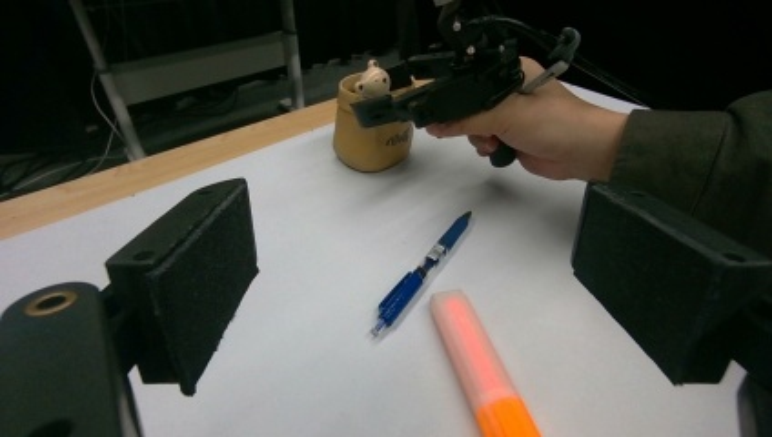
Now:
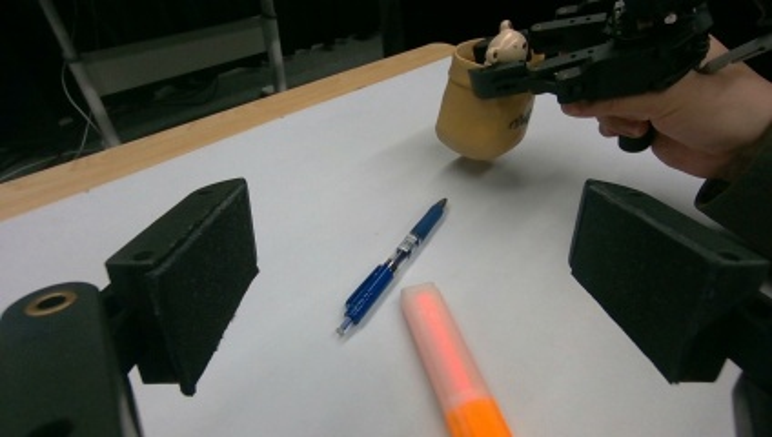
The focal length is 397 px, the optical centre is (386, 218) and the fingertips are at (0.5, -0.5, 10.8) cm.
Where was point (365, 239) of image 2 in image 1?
[393, 248]
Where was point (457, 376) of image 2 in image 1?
[486, 375]
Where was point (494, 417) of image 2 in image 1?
[522, 415]
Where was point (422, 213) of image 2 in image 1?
[448, 225]
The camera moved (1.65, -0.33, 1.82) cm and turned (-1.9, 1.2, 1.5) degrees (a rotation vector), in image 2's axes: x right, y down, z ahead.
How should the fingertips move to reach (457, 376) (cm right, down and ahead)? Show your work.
In image 1: (486, 375)
Lens distortion: small
With the camera's turn undone = (486, 375) rotated by (1.9, -1.2, -1.5) degrees = (480, 357)
Parallax in x = 480 - 457 = 23 px
Pixels from centre = 480 - 386 = 94 px
Depth = (focal length · move right - pixels from centre · move ahead) / parallax = (397 · 1.65 - 94 · 1.82) / 23 = (655.05 - 171.08) / 23 = 483.97 / 23 = 21.0 cm
Right of the camera = (x - centre x) · depth / focal length = (457 - 386) · 21.0 / 397 = 3.8 cm
Down from the camera = (y - centre y) · depth / focal length = (376 - 218) · 21.0 / 397 = 8.4 cm
From the fingertips = (right, down, depth) - fingertips = (3.8, 8.4, 21.0) - (0.5, -0.5, 10.8) = (3.3, 8.9, 10.2) cm
Is that point where the fingertips would close? no
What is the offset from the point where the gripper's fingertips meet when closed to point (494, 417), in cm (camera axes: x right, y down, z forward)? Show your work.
In image 1: (522, 415)
Lens distortion: small
With the camera's turn undone = (522, 415) rotated by (1.9, -1.2, -1.5) degrees = (516, 394)
Parallax in y = 394 - 417 = -23 px
Pixels from centre = 394 - 218 = 176 px
Depth = (focal length · move down - pixels from centre · move ahead) / parallax = (397 · (-0.33) - 176 · 1.82) / (-23) = (-131.01 - 320.32) / (-23) = -451.33 / (-23) = 19.6 cm
Right of the camera = (x - centre x) · depth / focal length = (494 - 386) · 19.6 / 397 = 5.3 cm
Down from the camera = (y - centre y) · depth / focal length = (417 - 218) · 19.6 / 397 = 9.8 cm
From the fingertips = (right, down, depth) - fingertips = (5.3, 9.8, 19.6) - (0.5, -0.5, 10.8) = (4.8, 10.3, 8.8) cm
Is that point where the fingertips would close? no
